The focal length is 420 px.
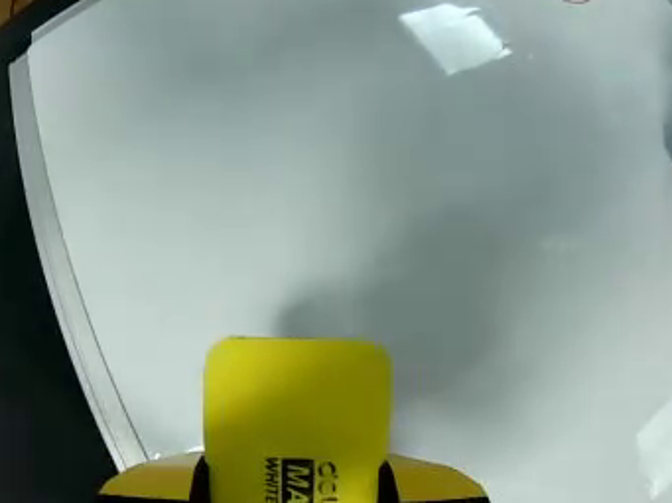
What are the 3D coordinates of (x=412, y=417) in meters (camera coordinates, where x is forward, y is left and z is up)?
(0.162, -0.033, -0.068)

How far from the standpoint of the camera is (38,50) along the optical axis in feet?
0.697

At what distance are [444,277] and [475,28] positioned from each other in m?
0.153

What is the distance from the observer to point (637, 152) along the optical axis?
19.7cm

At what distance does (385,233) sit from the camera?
0.594 feet

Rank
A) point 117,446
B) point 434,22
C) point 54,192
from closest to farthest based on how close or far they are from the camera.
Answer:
1. point 117,446
2. point 54,192
3. point 434,22

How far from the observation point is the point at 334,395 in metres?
0.095

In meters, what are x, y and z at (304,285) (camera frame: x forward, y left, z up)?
(0.175, 0.013, -0.014)

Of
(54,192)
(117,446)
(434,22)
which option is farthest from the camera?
(434,22)

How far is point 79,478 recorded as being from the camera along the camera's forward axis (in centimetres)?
15.1

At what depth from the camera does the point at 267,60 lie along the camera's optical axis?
204 mm

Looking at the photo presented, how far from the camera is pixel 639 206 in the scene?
0.188m

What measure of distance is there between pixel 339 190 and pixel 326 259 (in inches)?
1.27

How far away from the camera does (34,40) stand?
21.5cm

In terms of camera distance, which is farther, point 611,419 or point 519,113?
point 519,113

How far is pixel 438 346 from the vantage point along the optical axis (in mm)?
170

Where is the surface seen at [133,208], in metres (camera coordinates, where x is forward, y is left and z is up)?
(0.183, 0.097, 0.022)

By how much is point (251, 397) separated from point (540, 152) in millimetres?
183

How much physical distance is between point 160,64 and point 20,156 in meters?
0.102

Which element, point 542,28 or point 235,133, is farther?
point 542,28

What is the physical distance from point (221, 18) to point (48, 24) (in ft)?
0.479

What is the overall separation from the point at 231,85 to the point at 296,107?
3.8cm

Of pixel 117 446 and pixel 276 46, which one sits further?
pixel 276 46
